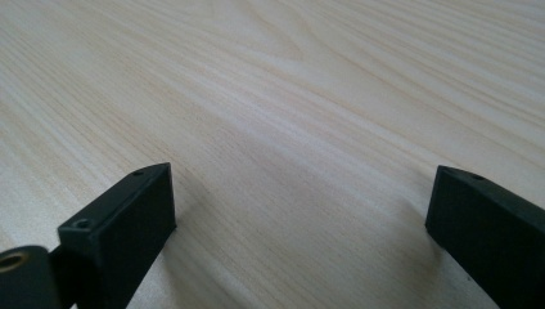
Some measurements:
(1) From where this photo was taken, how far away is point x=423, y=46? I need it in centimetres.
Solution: 14.0 cm, roughly.
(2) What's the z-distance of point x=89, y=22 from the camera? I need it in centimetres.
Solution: It's 14.8 cm away.
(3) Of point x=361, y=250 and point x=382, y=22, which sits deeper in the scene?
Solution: Looks like point x=382, y=22.
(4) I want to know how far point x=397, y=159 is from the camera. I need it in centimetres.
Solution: Approximately 11.0 cm.
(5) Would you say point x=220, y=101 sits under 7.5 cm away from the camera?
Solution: no
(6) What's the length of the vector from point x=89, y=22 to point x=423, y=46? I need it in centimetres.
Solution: ~17.5 cm
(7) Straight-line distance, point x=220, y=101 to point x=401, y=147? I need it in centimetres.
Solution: Looks like 7.9 cm.
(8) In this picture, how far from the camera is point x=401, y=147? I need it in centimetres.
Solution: Estimated at 11.3 cm.
